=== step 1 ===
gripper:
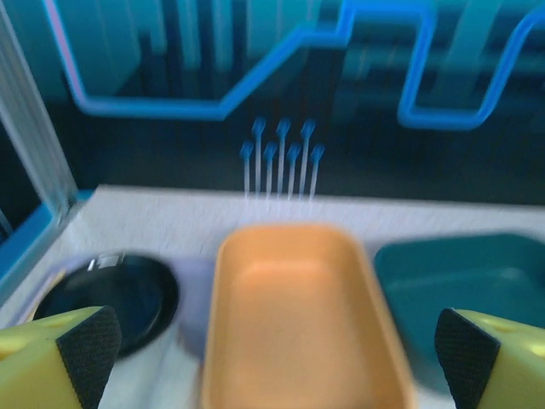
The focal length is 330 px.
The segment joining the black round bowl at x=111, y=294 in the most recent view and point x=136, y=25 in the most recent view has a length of 0.34 m.
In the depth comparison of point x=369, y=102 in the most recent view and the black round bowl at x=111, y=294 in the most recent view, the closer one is the black round bowl at x=111, y=294 in the most recent view.
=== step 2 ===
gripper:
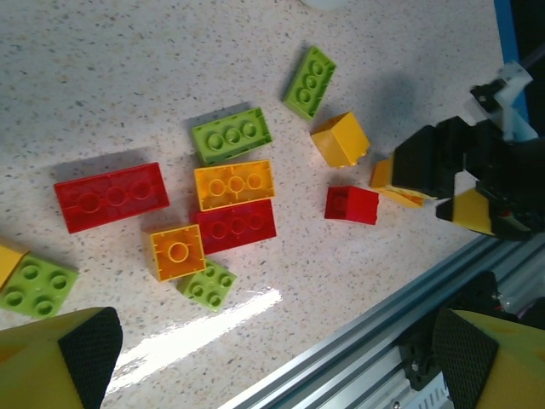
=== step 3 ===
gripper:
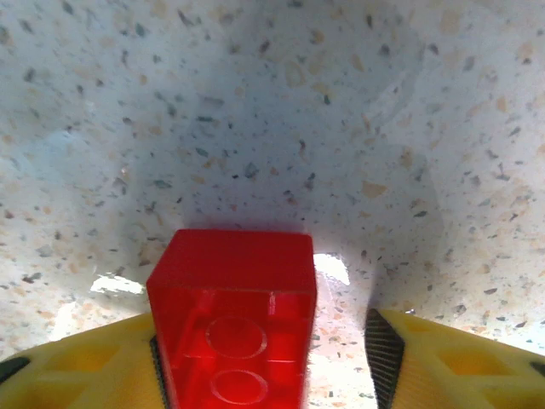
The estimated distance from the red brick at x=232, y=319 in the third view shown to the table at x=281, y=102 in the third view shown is 0.05 m.
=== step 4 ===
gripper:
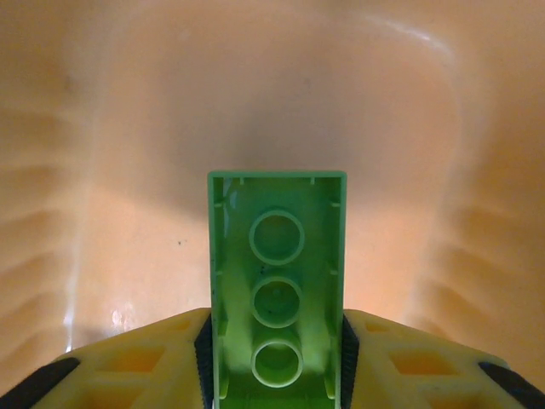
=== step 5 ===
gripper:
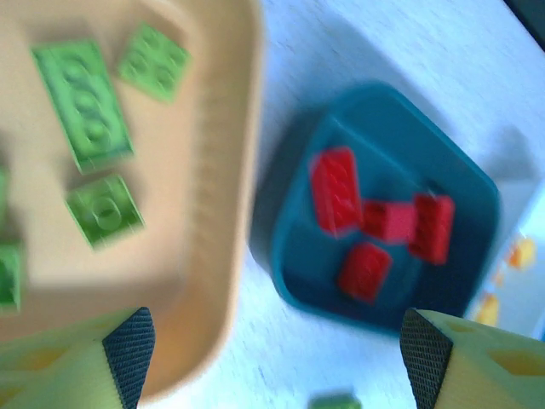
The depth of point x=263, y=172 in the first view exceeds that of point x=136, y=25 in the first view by 0.12 m.
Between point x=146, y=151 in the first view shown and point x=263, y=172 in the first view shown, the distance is 0.19 m.
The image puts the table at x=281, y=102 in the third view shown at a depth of 0.07 m.
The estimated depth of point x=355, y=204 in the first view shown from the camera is 0.55 m.
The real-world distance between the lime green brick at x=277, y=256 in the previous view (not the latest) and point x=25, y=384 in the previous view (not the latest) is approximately 0.06 m.
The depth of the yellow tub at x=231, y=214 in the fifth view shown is 0.19 m.
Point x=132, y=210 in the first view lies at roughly 0.53 m from the camera.
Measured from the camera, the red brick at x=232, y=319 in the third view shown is 0.07 m away.
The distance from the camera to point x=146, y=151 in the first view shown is 0.53 m.
